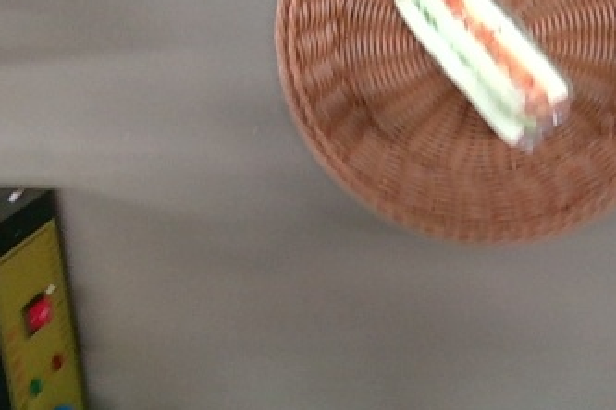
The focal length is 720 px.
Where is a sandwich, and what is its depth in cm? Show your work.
Location: (481, 48)
Opposite edges: (446, 75), (513, 19)
Span in pixels = sqrt((513 - 446)^2 + (75 - 19)^2) = 87 px
Physical span: about 5.3 cm
Distance = focal length * physical span / span in pixels = 720 * 5.3 / 87 = 43.9 cm
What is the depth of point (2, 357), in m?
0.511
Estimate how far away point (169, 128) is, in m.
0.568
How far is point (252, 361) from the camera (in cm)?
63.5
